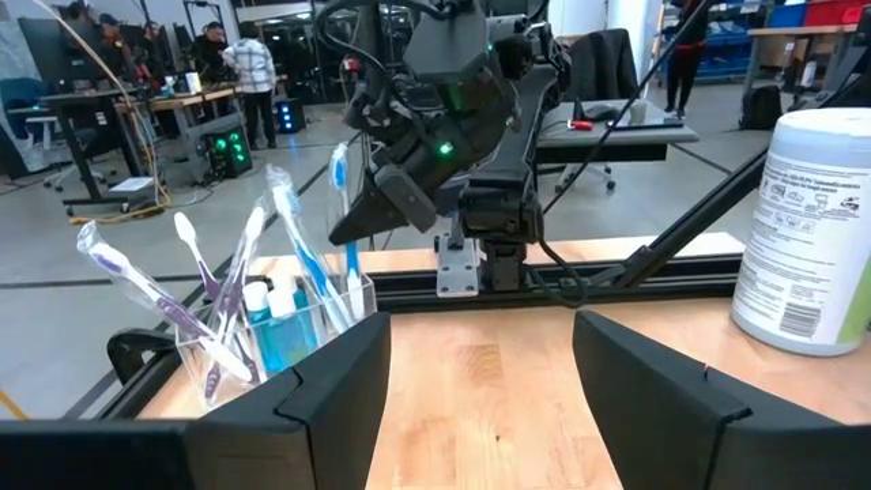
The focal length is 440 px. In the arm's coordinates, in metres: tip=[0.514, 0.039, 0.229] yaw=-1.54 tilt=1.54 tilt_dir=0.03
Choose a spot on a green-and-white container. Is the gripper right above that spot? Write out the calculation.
Green-and-white container: pixel (803, 291)
Going straight down, the gripper lands: below the image
Error right in the image ≈ 0.304 m
Error up in the image ≈ 0.257 m
Image right, in the arm's axes = (cos(yaw), sin(yaw)) = (cos(-1.54), sin(-1.54)) = (0.031, -1.000)
Image up, in the arm's axes = (-sin(yaw), cos(yaw)) = (1.000, 0.031)
Move = error right * image right + error up * image up = 0.304 * (0.031, -1.000) + 0.257 * (1.000, 0.031) = (0.266, -0.296) m
New position = tip + move = (0.514, 0.039) + (0.266, -0.296) = (0.780, -0.257) m
Distance to move = sqrt(0.266^2 + (-0.296)^2) = 0.398 m
Lined up (within 0.02 m)? 0.398 >= 0.02, so no
